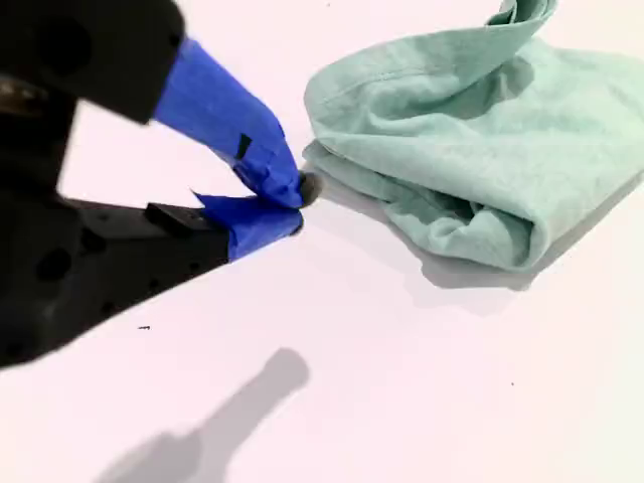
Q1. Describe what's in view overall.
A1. A dark gripper with blue material wrapped around its fingertips comes in from the left over a bright white surface. A crumpled mint-green cloth lies at the upper right, and shadows fall on the surface below. There are a few tiny dark marks on the white surface.

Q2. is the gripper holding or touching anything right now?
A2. It doesn't appear to be holding anything; the fingertips are closed together and empty.

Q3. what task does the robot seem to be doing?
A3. It looks like a cloth-handling task, possibly folding or picking up fabric.

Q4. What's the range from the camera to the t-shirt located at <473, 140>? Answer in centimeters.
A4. I'd say 9.2 cm.

